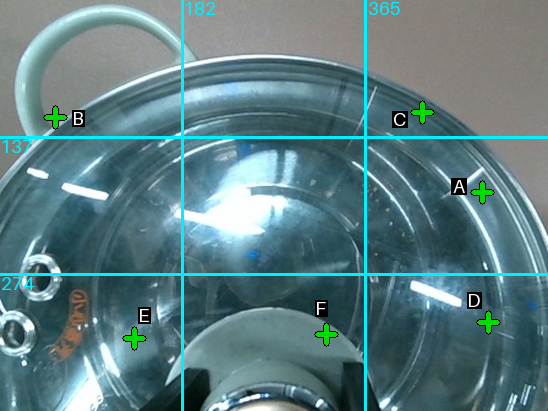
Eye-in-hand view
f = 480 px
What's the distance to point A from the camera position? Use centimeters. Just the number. 17.4
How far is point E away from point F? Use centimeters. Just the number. 8.6
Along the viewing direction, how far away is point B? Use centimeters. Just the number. 30.3
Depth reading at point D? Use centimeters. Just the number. 18.6
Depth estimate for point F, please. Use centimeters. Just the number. 16.1
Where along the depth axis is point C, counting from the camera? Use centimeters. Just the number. 16.9
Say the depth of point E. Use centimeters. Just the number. 19.9
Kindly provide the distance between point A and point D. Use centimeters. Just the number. 5.4
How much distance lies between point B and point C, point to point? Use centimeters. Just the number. 23.3
